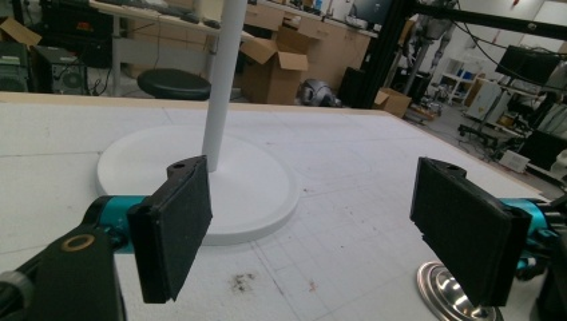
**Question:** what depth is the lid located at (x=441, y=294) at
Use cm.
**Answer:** around 25.2 cm

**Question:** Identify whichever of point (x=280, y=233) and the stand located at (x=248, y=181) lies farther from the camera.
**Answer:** the stand located at (x=248, y=181)

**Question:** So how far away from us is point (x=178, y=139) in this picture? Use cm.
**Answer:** around 36.0 cm

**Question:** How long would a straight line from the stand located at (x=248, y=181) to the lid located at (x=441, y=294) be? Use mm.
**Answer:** around 212 mm

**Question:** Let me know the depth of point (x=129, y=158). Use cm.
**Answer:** around 29.9 cm

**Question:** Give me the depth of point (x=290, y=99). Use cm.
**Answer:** around 255.7 cm

